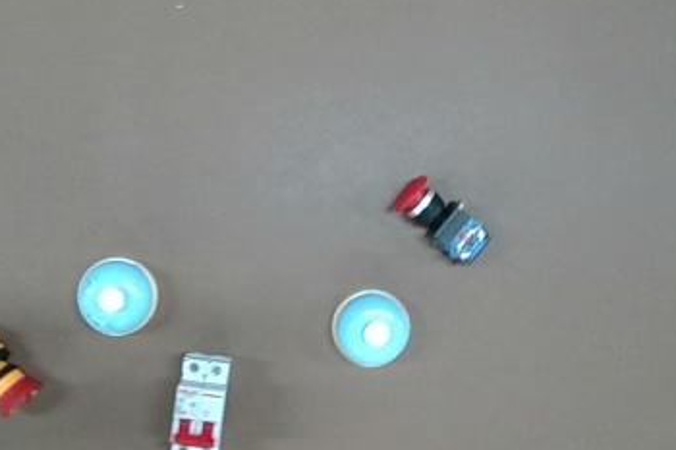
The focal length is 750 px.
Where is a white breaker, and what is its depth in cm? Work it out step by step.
Location: (207, 371)
Edge pixels: (176, 403), (222, 408)
Size in pixels = √((222 − 176)² + (408 − 403)²) = 46 px
Real size ≈ 3.5 cm
Depth = focal length × real size / size in pixels = 750 × 3.5 / 46 = 57.1 cm
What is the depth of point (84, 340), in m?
0.621
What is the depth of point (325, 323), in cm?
63.2
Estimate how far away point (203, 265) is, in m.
0.628
